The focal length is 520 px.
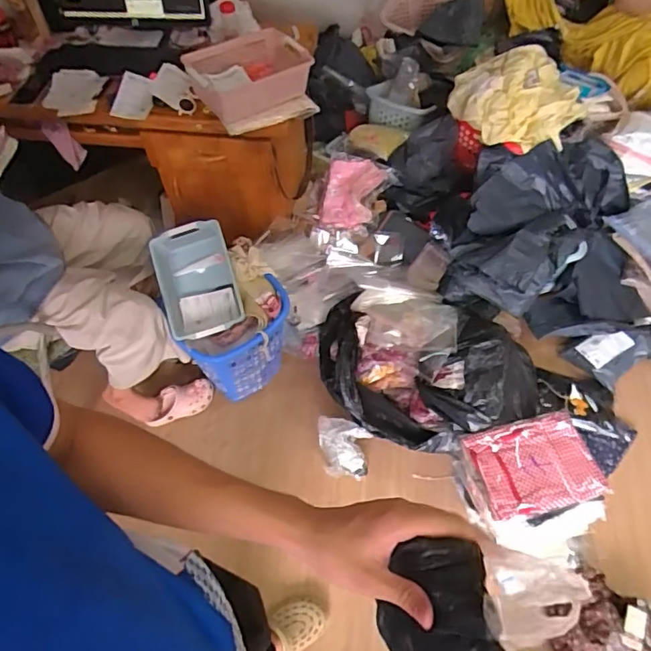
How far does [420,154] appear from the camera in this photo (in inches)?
73.22

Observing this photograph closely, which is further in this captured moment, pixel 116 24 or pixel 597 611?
pixel 116 24

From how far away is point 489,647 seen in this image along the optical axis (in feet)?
1.066

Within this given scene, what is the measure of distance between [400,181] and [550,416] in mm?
1009

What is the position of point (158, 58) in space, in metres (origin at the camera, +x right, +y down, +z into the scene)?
(-0.476, -0.761, 1.471)

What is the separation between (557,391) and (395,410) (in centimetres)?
53.0

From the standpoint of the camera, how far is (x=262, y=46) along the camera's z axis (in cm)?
144.1

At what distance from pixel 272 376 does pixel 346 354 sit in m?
0.326

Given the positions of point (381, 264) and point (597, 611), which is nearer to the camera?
point (597, 611)

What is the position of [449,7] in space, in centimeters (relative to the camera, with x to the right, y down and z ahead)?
(56.8, -145.2, 235.7)

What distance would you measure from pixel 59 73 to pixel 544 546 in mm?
1869

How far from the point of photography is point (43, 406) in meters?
0.389

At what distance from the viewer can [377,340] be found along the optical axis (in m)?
1.513

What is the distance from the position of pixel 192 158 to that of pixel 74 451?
1275mm

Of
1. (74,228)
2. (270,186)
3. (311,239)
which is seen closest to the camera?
(74,228)

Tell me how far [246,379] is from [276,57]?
933mm

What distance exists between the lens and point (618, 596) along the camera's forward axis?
128.4 centimetres

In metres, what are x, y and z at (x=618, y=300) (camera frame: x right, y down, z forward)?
(1.017, -0.087, 1.791)

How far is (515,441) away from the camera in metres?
1.330

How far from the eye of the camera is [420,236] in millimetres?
1830

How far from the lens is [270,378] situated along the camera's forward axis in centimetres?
171.0

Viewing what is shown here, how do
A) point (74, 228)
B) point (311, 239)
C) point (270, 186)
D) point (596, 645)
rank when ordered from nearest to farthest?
point (596, 645) < point (74, 228) < point (270, 186) < point (311, 239)

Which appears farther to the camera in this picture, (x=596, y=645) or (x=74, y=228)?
(x=74, y=228)
